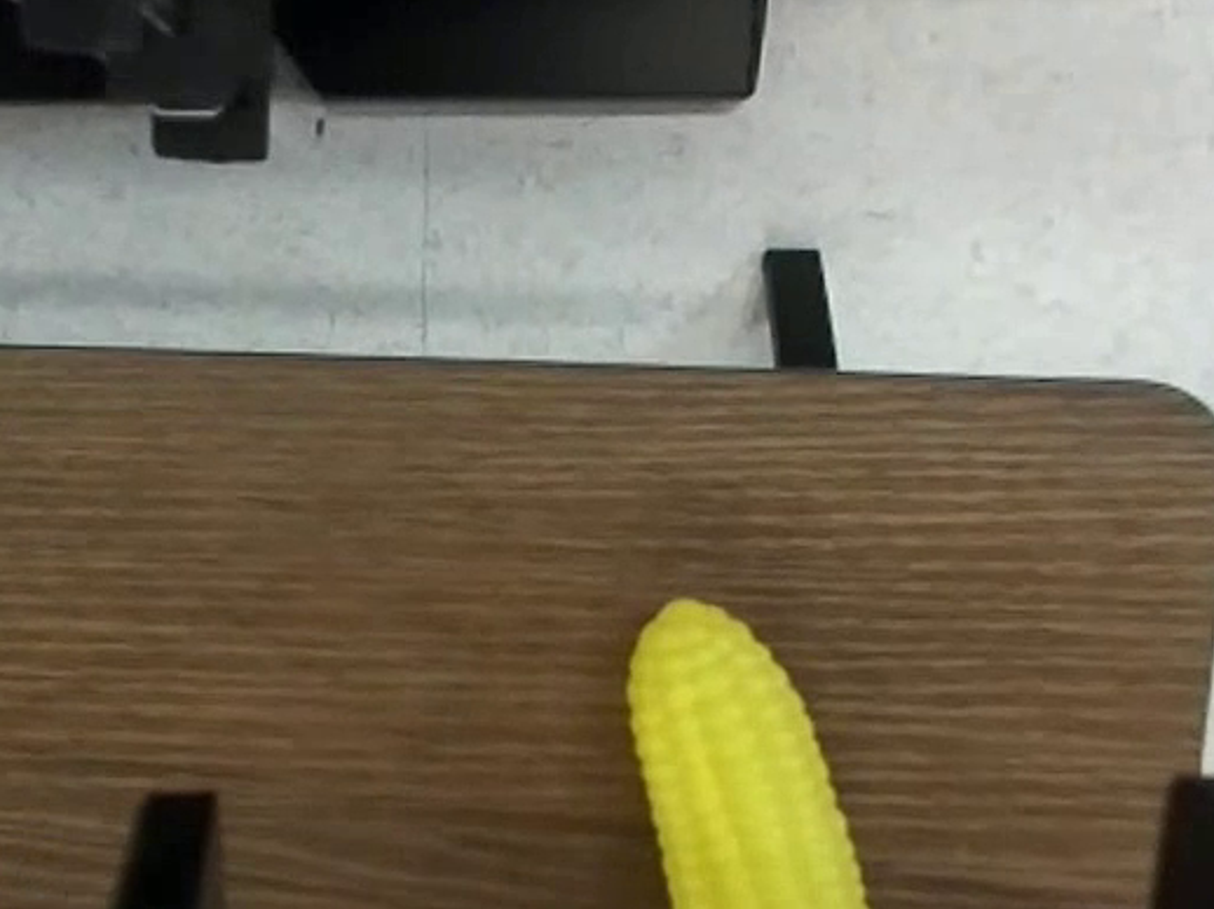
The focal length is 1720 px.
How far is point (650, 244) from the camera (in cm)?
99.4
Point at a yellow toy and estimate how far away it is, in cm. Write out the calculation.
Position in the image: (765, 875)
Edges: (667, 880), (846, 832)
Apparent span = sqrt((846 - 667)**2 + (880 - 832)**2) = 185 px
True span ~ 3.2 cm
Distance = focal length * true span / apparent span = 1720 * 3.2 / 185 = 29.8 cm
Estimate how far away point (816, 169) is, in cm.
97.6
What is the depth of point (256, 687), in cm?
32.8
